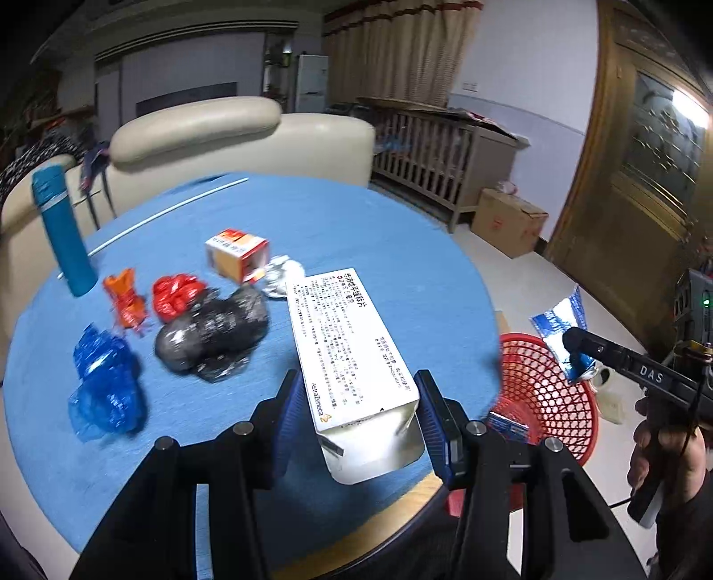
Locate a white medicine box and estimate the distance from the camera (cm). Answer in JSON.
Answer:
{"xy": [348, 353], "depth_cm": 12.1}

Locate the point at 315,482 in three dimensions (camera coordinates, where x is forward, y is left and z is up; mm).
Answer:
(174, 30, -131)

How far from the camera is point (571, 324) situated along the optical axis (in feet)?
0.612

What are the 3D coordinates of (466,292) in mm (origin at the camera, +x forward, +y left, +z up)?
(362, -155, 20)

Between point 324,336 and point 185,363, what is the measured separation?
0.532 ft

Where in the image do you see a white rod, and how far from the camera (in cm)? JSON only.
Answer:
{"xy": [159, 214], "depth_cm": 48.2}

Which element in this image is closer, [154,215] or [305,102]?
[154,215]

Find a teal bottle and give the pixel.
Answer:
(63, 232)

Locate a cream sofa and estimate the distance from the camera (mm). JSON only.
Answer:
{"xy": [223, 138], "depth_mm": 605}

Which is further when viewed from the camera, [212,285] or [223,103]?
[223,103]

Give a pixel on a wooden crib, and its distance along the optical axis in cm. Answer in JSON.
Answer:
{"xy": [441, 156], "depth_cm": 175.9}

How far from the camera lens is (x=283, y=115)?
27.86 inches

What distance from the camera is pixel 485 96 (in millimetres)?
1742

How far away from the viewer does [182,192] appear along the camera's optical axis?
1.928 ft

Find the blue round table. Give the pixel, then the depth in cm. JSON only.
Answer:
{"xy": [357, 223], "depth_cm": 48.8}

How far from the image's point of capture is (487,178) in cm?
175.9

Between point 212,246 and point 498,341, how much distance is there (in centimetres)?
37.8

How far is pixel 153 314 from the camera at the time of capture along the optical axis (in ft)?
0.900

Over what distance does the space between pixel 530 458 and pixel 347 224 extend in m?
0.466

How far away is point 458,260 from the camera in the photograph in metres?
0.426

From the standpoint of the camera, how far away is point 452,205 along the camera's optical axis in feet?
6.051

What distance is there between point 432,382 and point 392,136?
2.528 metres

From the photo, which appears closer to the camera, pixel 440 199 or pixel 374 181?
pixel 440 199
